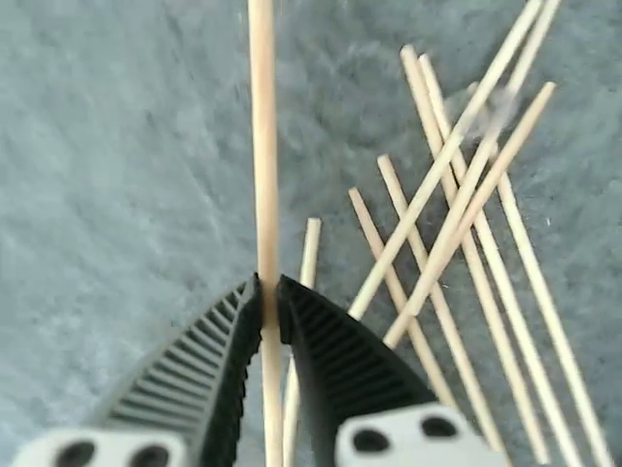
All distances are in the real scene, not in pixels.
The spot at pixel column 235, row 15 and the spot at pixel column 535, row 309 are 7.0 in apart.
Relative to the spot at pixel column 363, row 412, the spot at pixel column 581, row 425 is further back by 4.1 in.
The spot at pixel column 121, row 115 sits 7.7 in from the camera.
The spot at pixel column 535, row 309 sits 7.3 in from the camera.
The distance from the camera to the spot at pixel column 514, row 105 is 7.1 in.
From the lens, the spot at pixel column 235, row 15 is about 7.5 in away.
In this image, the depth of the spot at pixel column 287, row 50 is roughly 7.4 in.
